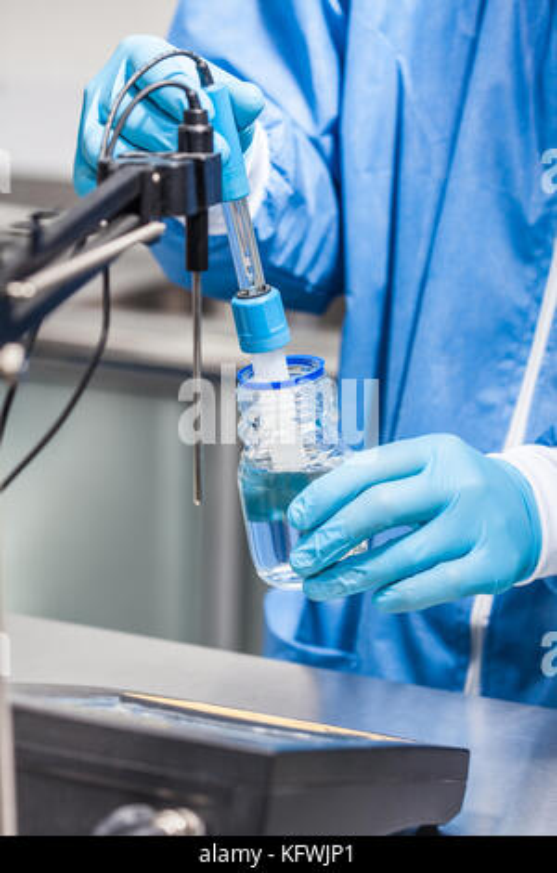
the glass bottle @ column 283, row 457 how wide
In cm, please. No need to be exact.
5
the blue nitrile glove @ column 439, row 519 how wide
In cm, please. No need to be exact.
9
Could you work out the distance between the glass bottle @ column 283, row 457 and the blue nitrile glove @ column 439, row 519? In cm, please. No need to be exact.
9
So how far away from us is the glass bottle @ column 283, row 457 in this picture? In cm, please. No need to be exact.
92
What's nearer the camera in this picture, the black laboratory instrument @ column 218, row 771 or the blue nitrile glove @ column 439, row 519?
black laboratory instrument
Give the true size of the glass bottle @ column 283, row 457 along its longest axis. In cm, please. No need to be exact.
12
